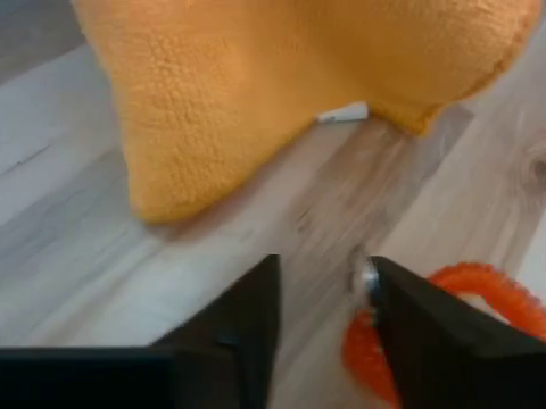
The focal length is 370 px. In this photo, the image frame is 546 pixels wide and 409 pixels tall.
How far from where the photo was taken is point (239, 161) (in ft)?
0.371

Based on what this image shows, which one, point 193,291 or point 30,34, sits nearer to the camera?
point 193,291

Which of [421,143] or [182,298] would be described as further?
[421,143]

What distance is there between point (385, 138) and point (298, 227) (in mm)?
51

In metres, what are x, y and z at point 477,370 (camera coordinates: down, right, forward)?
(0.025, 0.031, 0.053)

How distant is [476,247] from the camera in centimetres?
12.0

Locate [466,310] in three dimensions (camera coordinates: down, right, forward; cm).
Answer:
(2.1, 3.8, 6.8)

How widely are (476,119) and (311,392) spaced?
0.406 feet

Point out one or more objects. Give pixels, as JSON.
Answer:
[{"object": "red-orange elastic ring", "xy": [509, 297]}]

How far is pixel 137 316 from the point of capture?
0.324 feet

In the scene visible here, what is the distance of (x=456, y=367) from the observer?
0.058m

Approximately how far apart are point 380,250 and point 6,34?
14.8cm

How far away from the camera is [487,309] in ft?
0.357

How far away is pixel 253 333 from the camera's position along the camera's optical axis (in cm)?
6.5

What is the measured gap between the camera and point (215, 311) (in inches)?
2.77

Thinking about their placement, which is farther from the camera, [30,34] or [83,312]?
[30,34]

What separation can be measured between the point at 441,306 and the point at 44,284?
9.8 cm

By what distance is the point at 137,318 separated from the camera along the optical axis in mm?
99
